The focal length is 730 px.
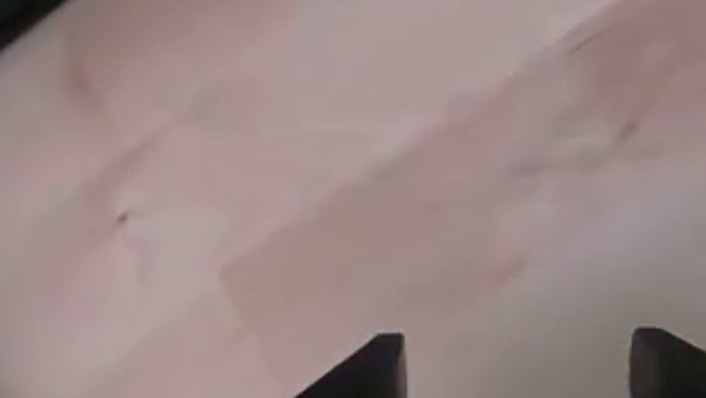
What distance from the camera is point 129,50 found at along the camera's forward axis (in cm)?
22.8

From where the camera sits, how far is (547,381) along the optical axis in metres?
0.18

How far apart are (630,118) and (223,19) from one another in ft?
0.39

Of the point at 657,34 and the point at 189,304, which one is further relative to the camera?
the point at 189,304

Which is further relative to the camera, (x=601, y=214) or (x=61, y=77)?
(x=61, y=77)

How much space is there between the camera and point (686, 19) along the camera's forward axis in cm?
17.3

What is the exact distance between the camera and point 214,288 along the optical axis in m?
0.21

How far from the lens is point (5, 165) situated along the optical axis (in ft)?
0.79

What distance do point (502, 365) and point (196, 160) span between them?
0.342 feet

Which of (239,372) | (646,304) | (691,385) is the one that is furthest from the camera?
(239,372)

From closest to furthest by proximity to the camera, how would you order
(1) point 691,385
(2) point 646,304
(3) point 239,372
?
1. (1) point 691,385
2. (2) point 646,304
3. (3) point 239,372

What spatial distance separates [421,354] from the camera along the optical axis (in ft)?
0.62

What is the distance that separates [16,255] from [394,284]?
0.12 meters

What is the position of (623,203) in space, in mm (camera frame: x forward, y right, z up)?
(175, 68, -1)

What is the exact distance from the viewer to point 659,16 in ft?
0.58

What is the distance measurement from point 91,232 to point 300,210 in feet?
0.22

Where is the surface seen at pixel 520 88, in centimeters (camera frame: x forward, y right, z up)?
(18.7, 4.4, 2.9)

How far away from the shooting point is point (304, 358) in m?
0.20

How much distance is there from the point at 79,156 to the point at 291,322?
0.08 m

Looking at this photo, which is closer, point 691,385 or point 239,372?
point 691,385

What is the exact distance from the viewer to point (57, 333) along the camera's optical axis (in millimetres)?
231

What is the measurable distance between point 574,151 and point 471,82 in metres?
0.03

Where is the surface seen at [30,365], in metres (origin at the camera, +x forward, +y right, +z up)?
(0.234, -0.098, -0.051)
